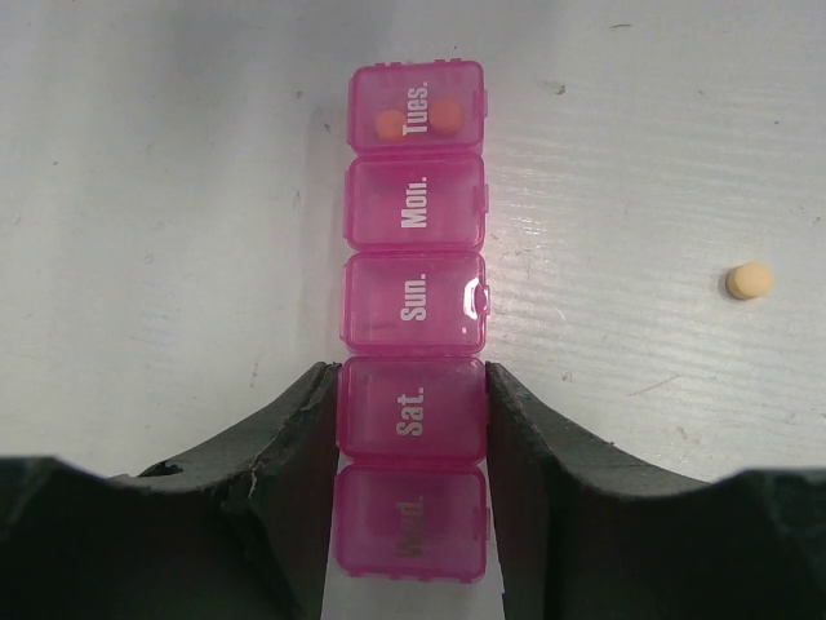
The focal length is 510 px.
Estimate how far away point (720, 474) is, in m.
0.14
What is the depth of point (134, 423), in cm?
16.4
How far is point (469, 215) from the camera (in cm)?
13.8
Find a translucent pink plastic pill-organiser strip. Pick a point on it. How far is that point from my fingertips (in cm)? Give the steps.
Where the fingertips would meet: at (413, 376), depth ≈ 14.9 cm
Translucent pink plastic pill-organiser strip: at (411, 503), depth ≈ 12.9 cm
Forward = object depth - fingertip depth = 12.9 - 14.9 = -2.0 cm
Right of the fingertips ≈ -0.1 cm
Down from the fingertips ≈ 3.0 cm
Straight-line distance = √(forward² + right² + down²) = √((-2.0)² + (-0.1)² + 3.0²) = 3.6 cm
